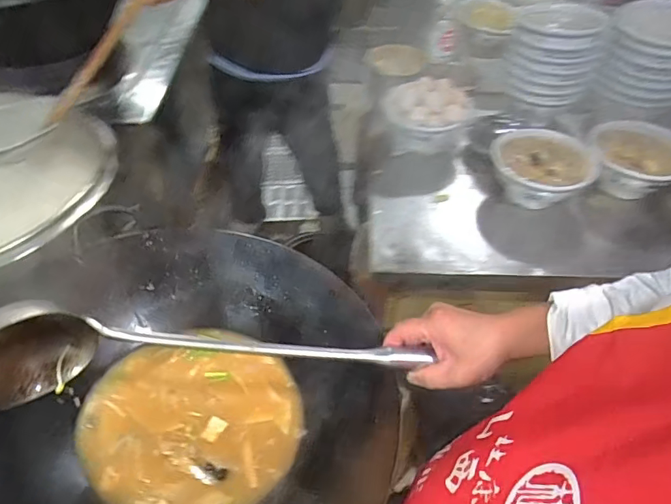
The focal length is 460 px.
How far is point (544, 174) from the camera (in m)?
0.986
